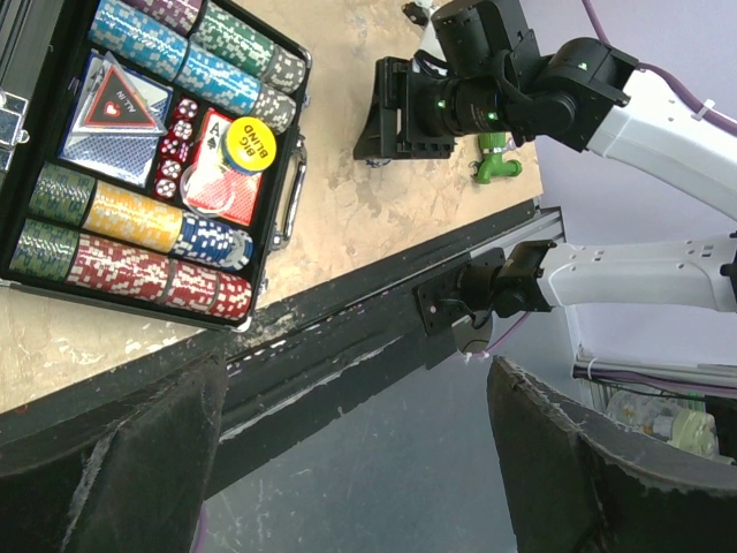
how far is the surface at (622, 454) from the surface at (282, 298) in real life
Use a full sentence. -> The distance separating the surface at (282, 298) and the surface at (622, 454) is roughly 0.476 meters.
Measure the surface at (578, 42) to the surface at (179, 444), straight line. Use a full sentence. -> The real-world distance between the surface at (578, 42) and the surface at (179, 444) is approximately 0.424 meters.
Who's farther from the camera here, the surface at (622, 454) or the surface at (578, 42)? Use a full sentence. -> Checking the surface at (622, 454) against the surface at (578, 42), the farther from the camera turns out to be the surface at (578, 42).
